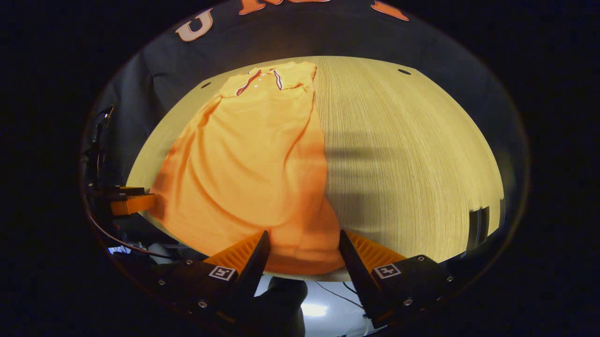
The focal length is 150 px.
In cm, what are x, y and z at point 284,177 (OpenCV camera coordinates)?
(-1.8, 0.7, 16.6)

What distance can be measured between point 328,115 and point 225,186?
0.619 ft

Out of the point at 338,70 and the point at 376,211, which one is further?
the point at 338,70

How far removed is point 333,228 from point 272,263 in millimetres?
74

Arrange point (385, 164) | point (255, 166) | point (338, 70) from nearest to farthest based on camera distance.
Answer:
point (385, 164) → point (255, 166) → point (338, 70)

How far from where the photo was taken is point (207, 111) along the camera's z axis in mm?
256

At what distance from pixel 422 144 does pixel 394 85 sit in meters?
0.242

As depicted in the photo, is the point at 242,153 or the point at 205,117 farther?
the point at 205,117

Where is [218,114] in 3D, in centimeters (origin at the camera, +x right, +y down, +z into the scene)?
(-16.9, -13.5, 25.3)

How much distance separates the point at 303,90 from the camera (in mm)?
263

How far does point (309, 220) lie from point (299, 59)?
65.7cm

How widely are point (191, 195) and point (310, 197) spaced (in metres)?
0.161

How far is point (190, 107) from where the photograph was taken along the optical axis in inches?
14.07

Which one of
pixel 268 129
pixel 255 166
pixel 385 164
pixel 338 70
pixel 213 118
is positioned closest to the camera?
pixel 385 164

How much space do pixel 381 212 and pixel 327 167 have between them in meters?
0.081

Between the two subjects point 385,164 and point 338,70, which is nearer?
point 385,164

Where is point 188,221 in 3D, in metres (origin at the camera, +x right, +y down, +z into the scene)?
(-0.150, 0.074, 0.147)

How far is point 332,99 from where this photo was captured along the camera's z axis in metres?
0.242

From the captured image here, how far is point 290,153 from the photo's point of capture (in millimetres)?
182

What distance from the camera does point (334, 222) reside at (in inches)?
5.34

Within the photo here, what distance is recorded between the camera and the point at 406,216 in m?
0.123

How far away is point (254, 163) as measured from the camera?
0.597 ft

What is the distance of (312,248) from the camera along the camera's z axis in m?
0.124
